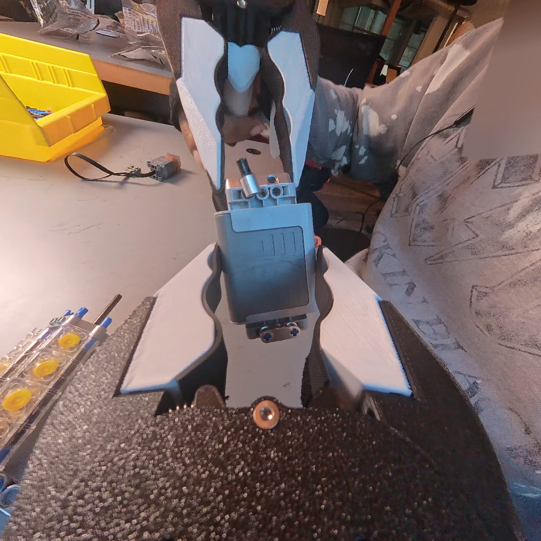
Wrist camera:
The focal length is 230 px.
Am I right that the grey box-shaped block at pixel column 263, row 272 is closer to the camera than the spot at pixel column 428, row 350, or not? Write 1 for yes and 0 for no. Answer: 0
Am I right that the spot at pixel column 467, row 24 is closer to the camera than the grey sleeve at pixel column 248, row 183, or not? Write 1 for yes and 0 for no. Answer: 0
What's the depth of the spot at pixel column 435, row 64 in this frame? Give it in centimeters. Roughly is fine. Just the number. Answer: 27
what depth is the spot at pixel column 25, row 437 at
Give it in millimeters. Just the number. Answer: 112
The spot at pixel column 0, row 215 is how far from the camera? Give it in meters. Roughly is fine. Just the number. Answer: 0.24
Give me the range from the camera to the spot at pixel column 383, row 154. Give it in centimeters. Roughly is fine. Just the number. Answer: 35
